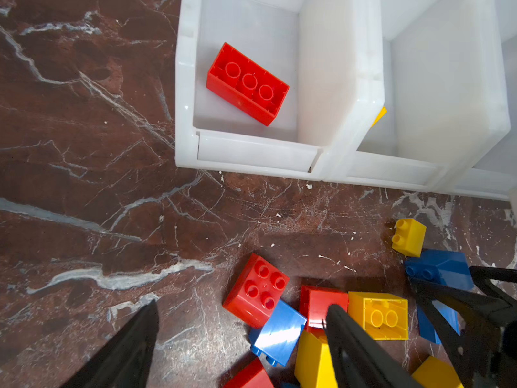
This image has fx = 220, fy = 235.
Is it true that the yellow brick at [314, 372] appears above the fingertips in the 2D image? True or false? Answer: False.
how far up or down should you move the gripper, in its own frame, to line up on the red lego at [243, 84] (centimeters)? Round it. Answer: The up/down offset of the red lego at [243, 84] from the tool axis, in gripper coordinates, is 8 centimeters up.
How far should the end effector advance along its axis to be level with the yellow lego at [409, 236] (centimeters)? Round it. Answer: About 11 centimeters along the axis.
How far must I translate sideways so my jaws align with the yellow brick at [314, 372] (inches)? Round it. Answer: Roughly 2 inches right for the yellow brick at [314, 372].
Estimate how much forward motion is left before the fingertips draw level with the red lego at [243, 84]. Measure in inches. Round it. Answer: Roughly 5 inches ahead of the tips.
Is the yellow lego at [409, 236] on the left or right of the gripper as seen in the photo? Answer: From what I can see, right.
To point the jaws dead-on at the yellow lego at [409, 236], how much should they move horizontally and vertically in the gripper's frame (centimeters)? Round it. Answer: The sideways and vertical offset from the gripper's axis to the yellow lego at [409, 236] is 17 centimeters right and 5 centimeters down.
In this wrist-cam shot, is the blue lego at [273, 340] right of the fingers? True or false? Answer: True
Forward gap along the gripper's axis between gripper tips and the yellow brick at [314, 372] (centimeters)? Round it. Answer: 3 centimeters in the pointing direction.
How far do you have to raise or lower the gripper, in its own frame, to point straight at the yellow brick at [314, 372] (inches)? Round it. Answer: The TCP, moving up or down in the gripper's own frame to center on the yellow brick at [314, 372], needs to go 4 inches down.
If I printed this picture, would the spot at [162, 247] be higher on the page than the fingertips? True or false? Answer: True.
